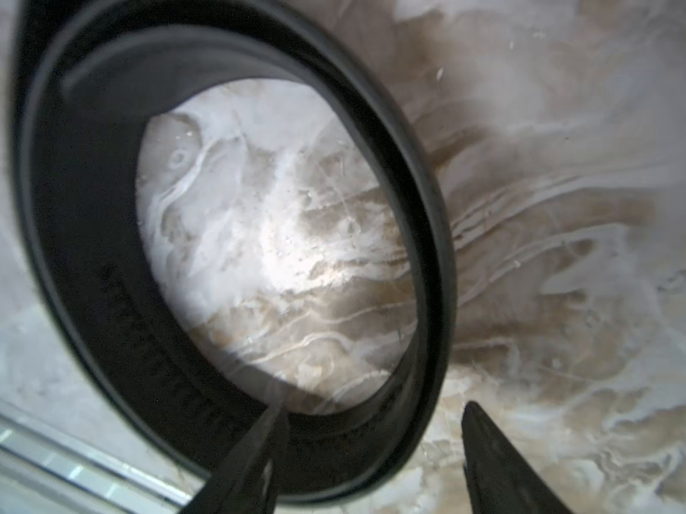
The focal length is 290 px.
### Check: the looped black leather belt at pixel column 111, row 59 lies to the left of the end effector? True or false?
true

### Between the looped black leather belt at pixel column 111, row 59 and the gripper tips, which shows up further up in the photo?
the looped black leather belt at pixel column 111, row 59

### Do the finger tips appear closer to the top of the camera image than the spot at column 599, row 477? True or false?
true

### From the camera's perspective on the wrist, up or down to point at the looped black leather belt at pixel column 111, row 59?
up

